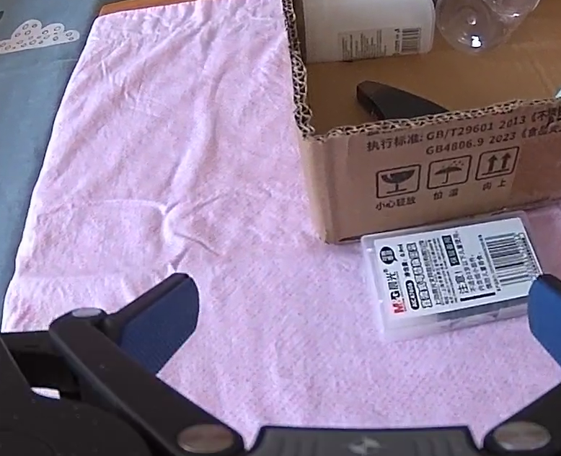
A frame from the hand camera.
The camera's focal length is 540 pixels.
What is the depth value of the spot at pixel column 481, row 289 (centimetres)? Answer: Around 23.7 cm.
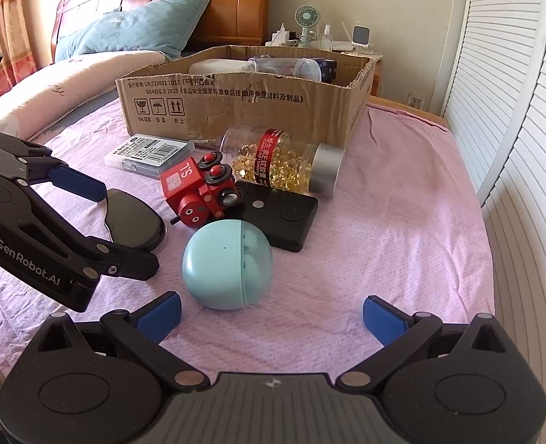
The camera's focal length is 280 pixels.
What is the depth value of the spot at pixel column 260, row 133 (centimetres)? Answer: Around 20.8 cm.
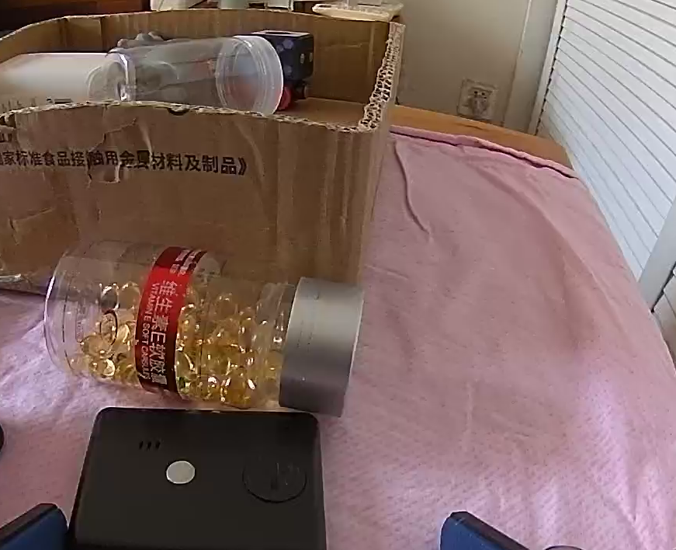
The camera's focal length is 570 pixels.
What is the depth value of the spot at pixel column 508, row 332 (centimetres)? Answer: Around 22.5 cm.
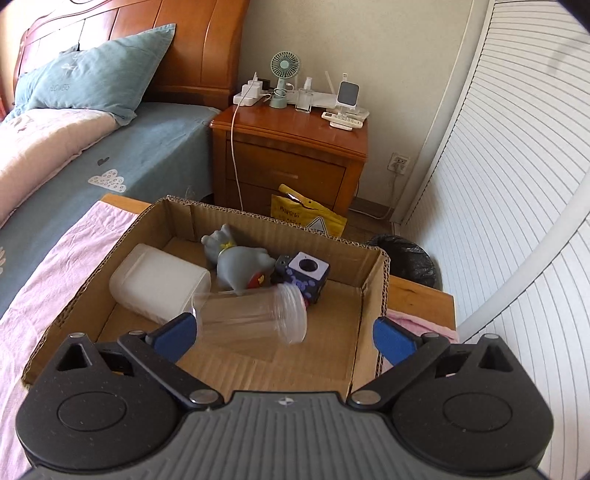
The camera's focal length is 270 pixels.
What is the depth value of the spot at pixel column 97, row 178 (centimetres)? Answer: Around 54.6 cm.
